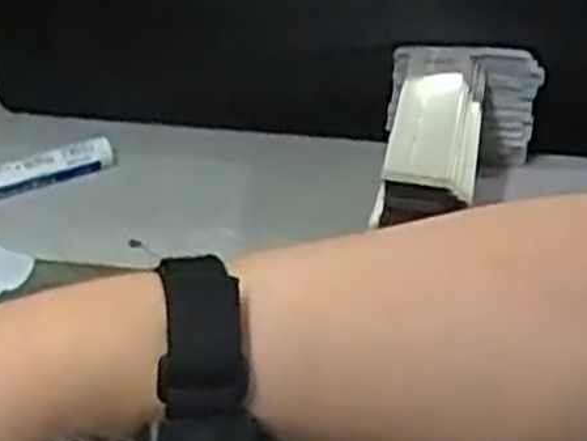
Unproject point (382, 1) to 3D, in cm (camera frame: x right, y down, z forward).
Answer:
(4.8, -11.8, 51.9)

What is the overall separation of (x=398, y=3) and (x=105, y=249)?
201mm

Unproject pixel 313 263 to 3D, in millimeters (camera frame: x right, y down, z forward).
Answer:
(6, 14, 314)

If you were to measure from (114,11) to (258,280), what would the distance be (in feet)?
0.987

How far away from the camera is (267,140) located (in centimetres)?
56.4

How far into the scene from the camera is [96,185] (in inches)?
20.73

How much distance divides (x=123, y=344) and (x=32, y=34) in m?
0.342

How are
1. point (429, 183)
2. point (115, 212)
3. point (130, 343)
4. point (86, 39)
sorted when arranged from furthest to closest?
point (86, 39) > point (115, 212) > point (429, 183) > point (130, 343)

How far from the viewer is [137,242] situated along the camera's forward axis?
48.6 cm

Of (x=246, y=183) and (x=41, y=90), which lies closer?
(x=246, y=183)

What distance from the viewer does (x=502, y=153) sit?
1.716 ft

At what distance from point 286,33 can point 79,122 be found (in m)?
0.151

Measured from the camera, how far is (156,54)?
1.878ft

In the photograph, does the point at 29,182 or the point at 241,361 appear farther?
the point at 29,182

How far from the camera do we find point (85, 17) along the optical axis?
22.38 inches

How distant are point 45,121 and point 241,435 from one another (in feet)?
1.198

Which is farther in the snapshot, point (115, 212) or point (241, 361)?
point (115, 212)

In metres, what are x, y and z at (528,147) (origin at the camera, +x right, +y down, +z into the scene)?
(0.128, -0.040, 0.522)

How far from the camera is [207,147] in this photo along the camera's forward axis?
22.39 inches

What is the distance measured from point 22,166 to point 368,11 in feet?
0.672

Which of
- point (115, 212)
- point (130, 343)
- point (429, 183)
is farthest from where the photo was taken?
point (115, 212)

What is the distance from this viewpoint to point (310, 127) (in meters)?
0.554

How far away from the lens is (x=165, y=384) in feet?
0.955
